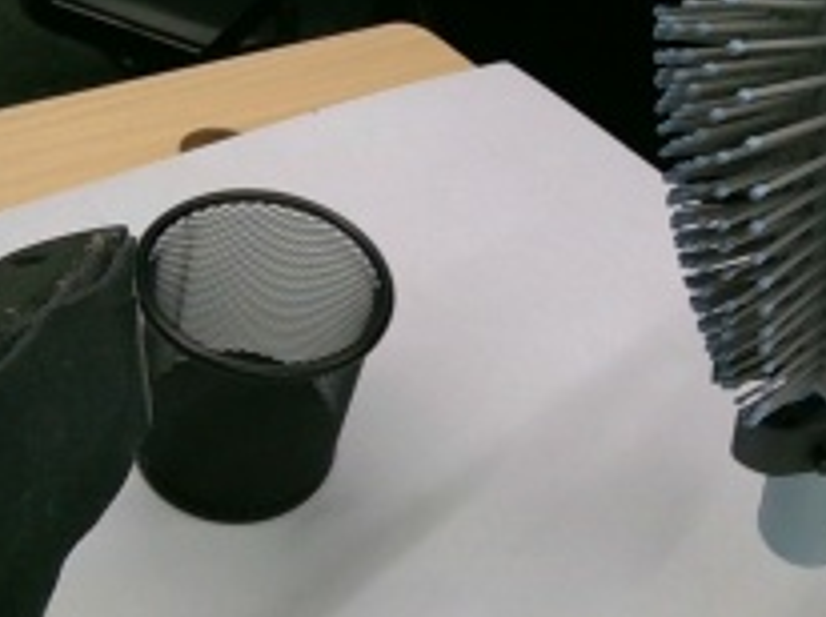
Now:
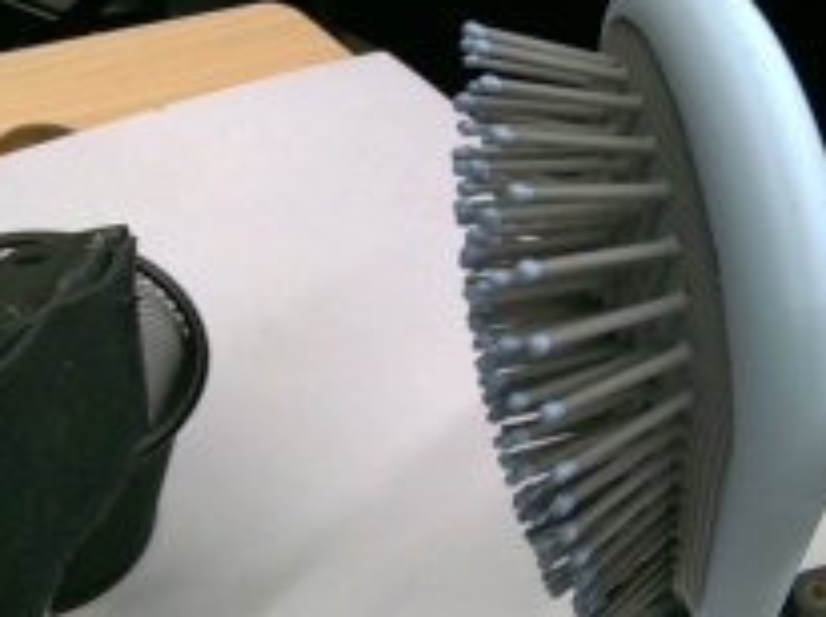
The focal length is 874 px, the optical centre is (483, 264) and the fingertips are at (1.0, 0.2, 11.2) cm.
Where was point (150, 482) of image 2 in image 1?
[332, 410]
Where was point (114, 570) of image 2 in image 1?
[305, 486]
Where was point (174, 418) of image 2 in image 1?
[359, 348]
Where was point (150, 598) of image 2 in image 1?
[332, 515]
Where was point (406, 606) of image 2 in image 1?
[564, 522]
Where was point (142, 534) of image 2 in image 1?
[326, 457]
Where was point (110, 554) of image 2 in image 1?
[295, 474]
